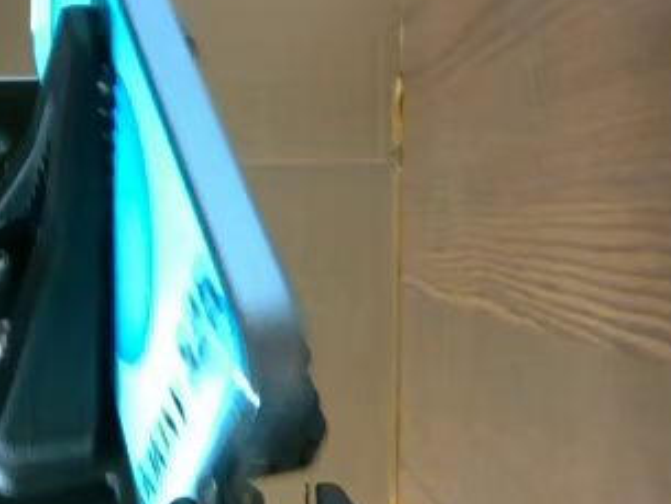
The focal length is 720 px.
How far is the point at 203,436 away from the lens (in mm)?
86

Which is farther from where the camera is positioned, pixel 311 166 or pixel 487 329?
pixel 311 166

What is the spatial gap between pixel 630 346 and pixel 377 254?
389mm

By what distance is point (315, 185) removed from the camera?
2.447 feet

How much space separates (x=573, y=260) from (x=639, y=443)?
111mm

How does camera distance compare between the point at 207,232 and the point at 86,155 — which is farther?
the point at 86,155

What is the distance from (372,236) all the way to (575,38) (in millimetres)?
350

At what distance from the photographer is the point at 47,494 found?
136mm

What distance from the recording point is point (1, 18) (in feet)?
2.19

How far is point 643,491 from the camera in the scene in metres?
0.38

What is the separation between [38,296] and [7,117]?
0.10m

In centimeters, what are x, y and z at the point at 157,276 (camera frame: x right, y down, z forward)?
(-2.5, 0.3, 9.6)

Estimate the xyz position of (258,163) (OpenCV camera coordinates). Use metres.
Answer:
(-0.081, -0.090, 0.734)

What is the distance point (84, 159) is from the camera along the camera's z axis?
0.11m

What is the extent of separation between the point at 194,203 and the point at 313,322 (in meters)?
0.68

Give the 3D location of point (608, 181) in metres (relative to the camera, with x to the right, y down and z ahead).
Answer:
(0.145, -0.037, 0.409)

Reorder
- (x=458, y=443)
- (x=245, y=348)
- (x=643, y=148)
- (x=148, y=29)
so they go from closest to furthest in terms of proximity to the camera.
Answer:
(x=245, y=348)
(x=148, y=29)
(x=643, y=148)
(x=458, y=443)

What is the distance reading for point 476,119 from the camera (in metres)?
0.58

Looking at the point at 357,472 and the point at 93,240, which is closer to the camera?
the point at 93,240

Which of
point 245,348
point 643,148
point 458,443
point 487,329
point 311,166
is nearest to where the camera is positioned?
point 245,348

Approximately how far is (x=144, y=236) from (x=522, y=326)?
43.8 cm

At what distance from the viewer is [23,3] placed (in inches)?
26.39

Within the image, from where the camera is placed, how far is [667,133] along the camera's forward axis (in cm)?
36.5
